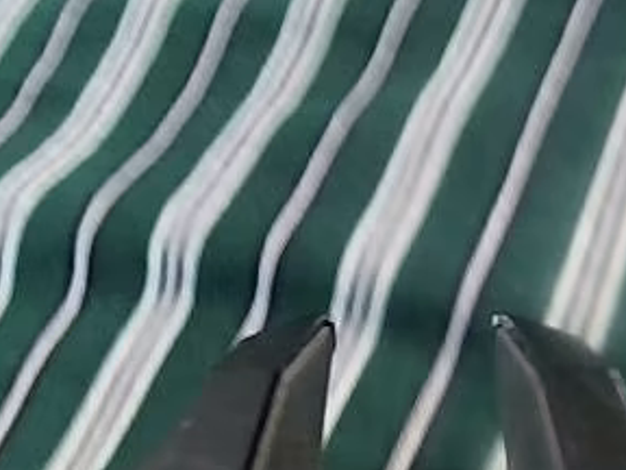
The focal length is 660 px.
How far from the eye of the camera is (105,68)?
0.184 meters

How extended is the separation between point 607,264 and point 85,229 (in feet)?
0.384

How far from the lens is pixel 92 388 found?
151 millimetres

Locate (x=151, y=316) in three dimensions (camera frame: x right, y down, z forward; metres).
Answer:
(-0.036, 0.019, 0.152)

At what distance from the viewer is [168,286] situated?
15.3 centimetres

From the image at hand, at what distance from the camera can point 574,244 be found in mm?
126

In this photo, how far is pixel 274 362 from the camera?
77 millimetres

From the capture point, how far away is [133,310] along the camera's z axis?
0.506 ft

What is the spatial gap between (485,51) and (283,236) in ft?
0.205

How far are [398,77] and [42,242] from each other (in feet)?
0.304

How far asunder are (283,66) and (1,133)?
7.7cm

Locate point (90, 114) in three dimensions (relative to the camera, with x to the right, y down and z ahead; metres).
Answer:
(-0.056, -0.031, 0.179)

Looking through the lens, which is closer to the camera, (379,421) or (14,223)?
(379,421)

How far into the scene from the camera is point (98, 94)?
7.12 inches

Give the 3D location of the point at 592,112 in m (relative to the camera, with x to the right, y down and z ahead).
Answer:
(0.059, -0.026, 0.135)

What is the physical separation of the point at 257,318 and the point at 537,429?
0.083 meters

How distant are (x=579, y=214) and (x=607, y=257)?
1.1cm

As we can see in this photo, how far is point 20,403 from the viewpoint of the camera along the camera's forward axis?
154mm

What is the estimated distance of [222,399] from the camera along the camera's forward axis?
0.073m
